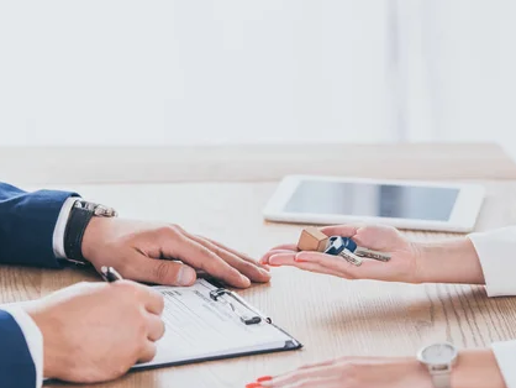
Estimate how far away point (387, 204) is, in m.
1.93
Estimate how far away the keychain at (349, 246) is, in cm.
160.9
